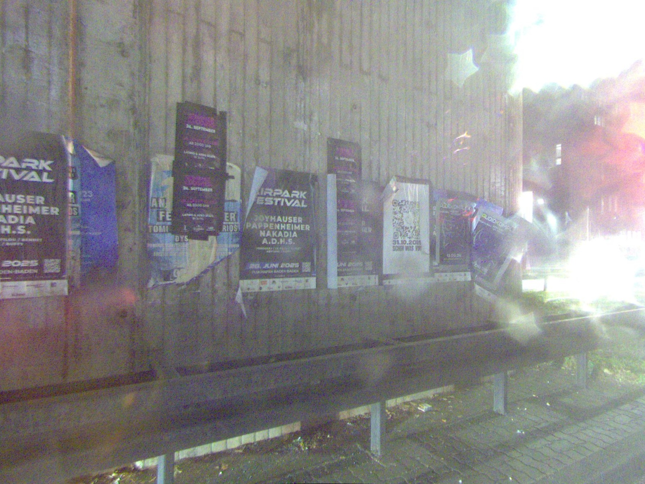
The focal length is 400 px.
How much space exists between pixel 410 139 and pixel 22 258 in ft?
9.60

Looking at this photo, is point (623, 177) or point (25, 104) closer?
point (25, 104)

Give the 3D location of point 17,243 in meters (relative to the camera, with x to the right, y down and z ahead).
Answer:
(-1.57, 0.00, 2.06)

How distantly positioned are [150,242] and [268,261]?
0.79 m

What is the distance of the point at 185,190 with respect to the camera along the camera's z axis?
2.51m

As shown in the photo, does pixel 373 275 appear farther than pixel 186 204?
Yes

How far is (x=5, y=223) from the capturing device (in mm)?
2030

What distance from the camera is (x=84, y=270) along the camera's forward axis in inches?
88.5

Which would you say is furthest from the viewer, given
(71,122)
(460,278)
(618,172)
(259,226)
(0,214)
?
(618,172)

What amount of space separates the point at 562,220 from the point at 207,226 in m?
48.2

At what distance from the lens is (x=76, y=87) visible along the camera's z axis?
88.2 inches

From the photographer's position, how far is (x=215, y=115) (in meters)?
2.64

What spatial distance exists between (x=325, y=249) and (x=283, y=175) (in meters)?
0.62

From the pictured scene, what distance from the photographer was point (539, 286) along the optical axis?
40.4 ft

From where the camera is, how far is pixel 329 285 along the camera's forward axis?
9.94 ft

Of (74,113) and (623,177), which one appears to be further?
(623,177)

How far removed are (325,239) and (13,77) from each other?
205 centimetres

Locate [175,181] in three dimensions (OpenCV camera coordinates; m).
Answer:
(-0.91, -0.36, 2.49)

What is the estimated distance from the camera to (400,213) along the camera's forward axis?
346cm

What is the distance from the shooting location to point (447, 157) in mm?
3815

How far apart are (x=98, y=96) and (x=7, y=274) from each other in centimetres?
105

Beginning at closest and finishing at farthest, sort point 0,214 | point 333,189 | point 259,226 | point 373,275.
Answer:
point 0,214, point 259,226, point 333,189, point 373,275

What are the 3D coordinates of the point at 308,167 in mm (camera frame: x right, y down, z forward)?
(-102, -541, 2997)
